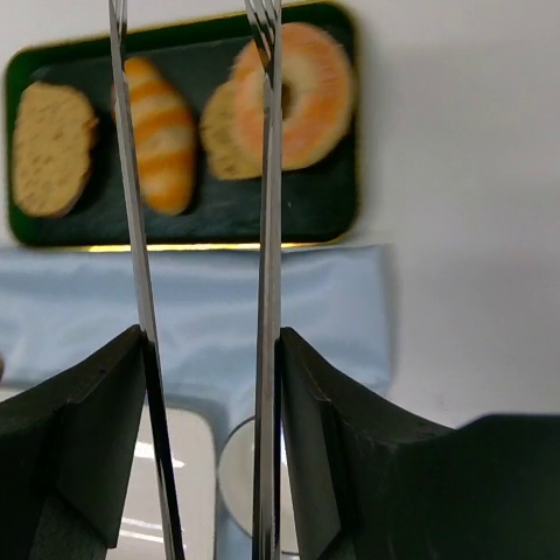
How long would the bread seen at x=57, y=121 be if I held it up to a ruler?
about 11.4cm

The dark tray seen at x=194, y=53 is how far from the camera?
about 37.3cm

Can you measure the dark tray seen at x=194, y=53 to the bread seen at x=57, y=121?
about 13.0cm

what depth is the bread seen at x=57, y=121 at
about 39.1cm

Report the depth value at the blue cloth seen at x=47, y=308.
about 42.8cm

